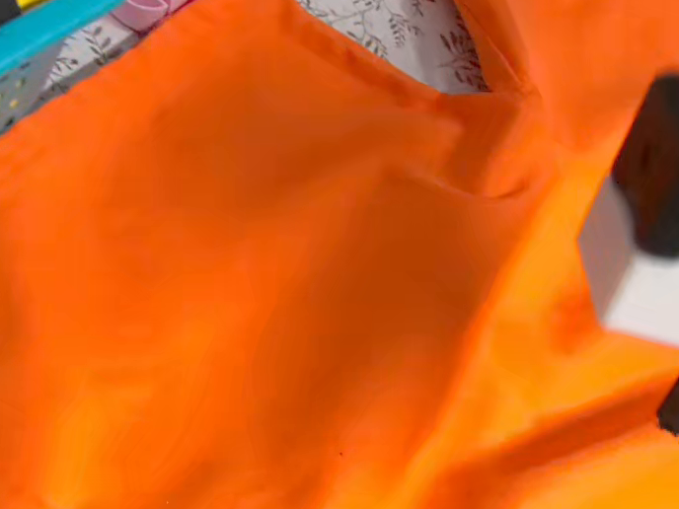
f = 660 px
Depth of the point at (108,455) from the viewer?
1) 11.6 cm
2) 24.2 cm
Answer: 2
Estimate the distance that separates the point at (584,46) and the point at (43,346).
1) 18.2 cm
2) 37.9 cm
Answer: 2
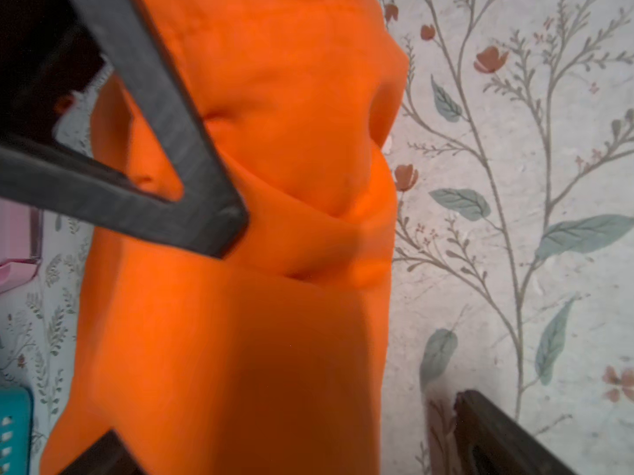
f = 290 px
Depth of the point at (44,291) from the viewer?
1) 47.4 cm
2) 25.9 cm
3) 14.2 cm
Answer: 2
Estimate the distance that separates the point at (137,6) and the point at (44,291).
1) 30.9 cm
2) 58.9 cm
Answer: 1
